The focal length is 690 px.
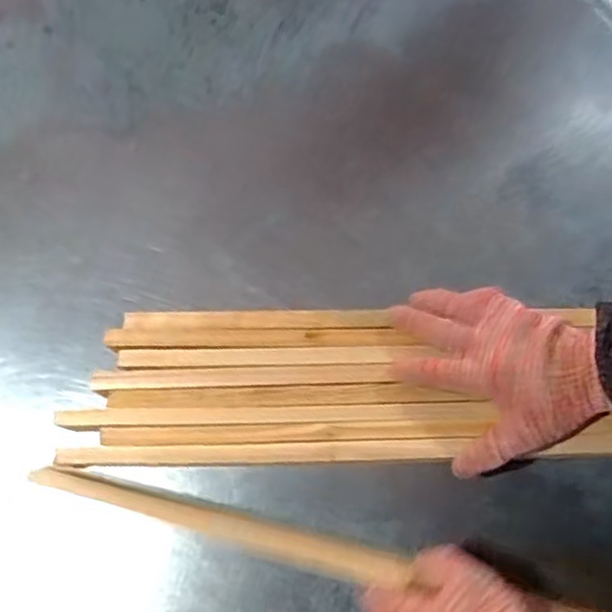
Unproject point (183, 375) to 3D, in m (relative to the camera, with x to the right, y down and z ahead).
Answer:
(-0.101, 0.058, 0.583)

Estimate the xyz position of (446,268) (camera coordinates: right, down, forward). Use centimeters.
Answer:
(13.5, -3.6, 65.8)

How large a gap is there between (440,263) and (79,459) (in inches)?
14.33

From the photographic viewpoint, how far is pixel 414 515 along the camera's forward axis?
1.917 ft

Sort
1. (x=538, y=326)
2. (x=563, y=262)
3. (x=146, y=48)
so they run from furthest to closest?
(x=146, y=48), (x=563, y=262), (x=538, y=326)

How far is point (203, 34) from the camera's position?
737 mm

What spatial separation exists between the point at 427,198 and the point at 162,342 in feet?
0.949

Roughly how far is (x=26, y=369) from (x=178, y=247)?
0.576 ft

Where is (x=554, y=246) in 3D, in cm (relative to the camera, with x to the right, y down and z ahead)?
(24.1, -5.8, 65.8)

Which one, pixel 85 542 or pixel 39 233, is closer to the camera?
pixel 85 542

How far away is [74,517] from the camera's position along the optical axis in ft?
2.000

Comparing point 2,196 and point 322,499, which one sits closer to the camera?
point 322,499

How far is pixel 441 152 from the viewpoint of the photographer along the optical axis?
69.1 centimetres

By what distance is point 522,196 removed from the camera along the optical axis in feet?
2.220

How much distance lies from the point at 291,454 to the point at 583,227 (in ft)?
1.181

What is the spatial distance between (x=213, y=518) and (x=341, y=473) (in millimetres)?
114

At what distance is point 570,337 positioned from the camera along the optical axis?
54.8 cm

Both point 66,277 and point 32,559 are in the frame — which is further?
point 66,277

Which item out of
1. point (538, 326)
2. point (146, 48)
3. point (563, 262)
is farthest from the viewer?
point (146, 48)

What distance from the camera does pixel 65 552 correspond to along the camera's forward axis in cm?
60.0

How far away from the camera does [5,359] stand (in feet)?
2.121

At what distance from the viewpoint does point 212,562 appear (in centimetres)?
58.7

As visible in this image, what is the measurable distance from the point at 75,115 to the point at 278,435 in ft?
1.276
